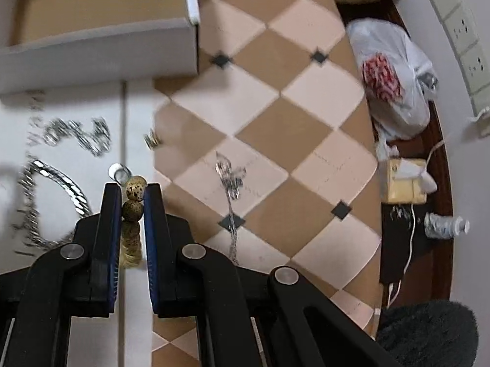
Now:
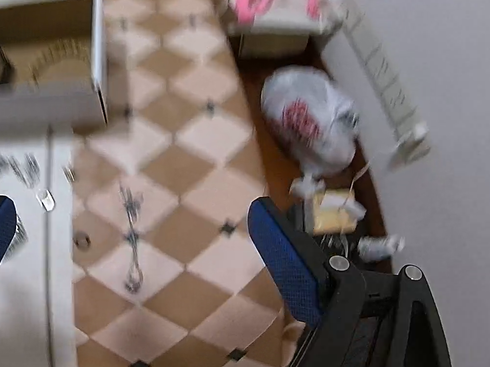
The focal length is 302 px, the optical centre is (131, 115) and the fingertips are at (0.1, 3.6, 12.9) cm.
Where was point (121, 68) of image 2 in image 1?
[208, 6]
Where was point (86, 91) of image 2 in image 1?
[176, 25]
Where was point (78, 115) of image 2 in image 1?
[162, 63]
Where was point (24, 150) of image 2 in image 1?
[90, 113]
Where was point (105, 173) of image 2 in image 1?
[197, 139]
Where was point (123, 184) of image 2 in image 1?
[219, 153]
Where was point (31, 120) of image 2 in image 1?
[100, 72]
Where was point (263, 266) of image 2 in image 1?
[373, 257]
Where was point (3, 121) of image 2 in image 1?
[63, 76]
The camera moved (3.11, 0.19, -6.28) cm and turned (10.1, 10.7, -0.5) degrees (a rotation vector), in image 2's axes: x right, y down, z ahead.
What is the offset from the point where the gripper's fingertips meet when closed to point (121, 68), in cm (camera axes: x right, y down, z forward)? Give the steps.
Same point in image 1: (208, 6)
Lens distortion: too large to triangulate
Depth ~ 32.5 cm
Right of the camera = (x - centre x) * depth / focal length = (121 - 131) * 32.5 / 302 = -1.1 cm
Down from the camera = (y - centre y) * depth / focal length = (68 - 115) * 32.5 / 302 = -5.1 cm
Offset = (right, down, depth) - fingertips = (-1.1, -5.1, 32.5) - (0.1, 3.6, 12.9) = (-1.2, -8.7, 19.6) cm
Between the fingers? no
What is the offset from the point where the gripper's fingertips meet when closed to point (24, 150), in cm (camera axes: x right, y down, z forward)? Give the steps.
Same point in image 1: (90, 113)
Lens distortion: too large to triangulate
Depth ~ 28.4 cm
Right of the camera ~ -10.6 cm
Down from the camera ~ 3.5 cm
Offset = (right, down, depth) - fingertips = (-10.6, 3.5, 28.4) - (0.1, 3.6, 12.9) = (-10.7, -0.1, 15.5) cm
Between the fingers? no
